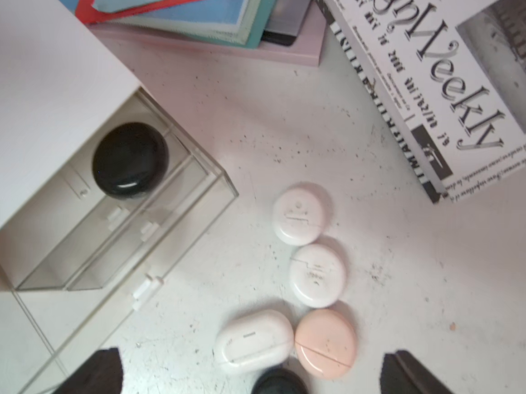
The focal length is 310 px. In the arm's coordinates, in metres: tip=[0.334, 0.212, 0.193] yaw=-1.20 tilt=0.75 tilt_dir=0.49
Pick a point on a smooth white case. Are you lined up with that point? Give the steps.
Smooth white case: at (255, 342)
Spot straight below the gripper: (280, 320)
Error right in the image ≈ -0.020 m
Error up in the image ≈ -0.016 m
Image right, in the arm's axes = (cos(yaw), sin(yaw)) = (cos(-1.20), sin(-1.20)) = (0.362, -0.932)
Image up, in the arm's axes = (-sin(yaw), cos(yaw)) = (0.932, 0.362)
Move = error right × image right + error up × image up = -0.020 × (0.362, -0.932) + (-0.016) × (0.932, 0.362) = (-0.022, 0.013) m
New position = tip + move = (0.334, 0.212) + (-0.022, 0.013) = (0.312, 0.225) m
Distance to move = √((-0.022)² + 0.013²) = 0.026 m
Lined up (within 0.02 m)? 0.026 ≥ 0.02, so no
